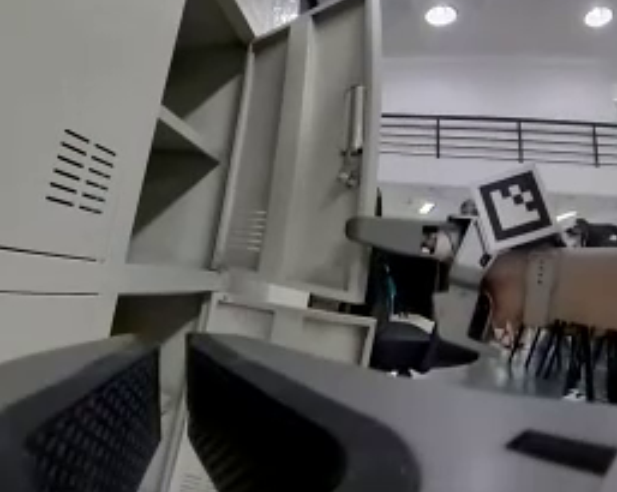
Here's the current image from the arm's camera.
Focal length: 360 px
### Guess how far the point at (354, 27) is from the lens.
1: 488 mm
2: 950 mm
1

### The point at (282, 99) is less than 400 mm from camera, true?
1: No
2: Yes
1

### Which one is less deep in the scene, the point at (301, 44) or the point at (154, 111)?
1: the point at (154, 111)
2: the point at (301, 44)
1

### how far away is the point at (387, 183) from the camera in this shot
1: 6743 mm
2: 3017 mm
3: 4511 mm
1

### The point at (486, 104) is how far from the camera?
1: 9179 mm
2: 6157 mm
2

### What's the camera's distance to the point at (483, 130)?
1: 1718 mm
2: 6297 mm
3: 3289 mm
4: 12057 mm
2

### Length of the straight line joining the point at (354, 27) and the point at (154, 111)?
1: 169 mm
2: 662 mm
3: 335 mm
3

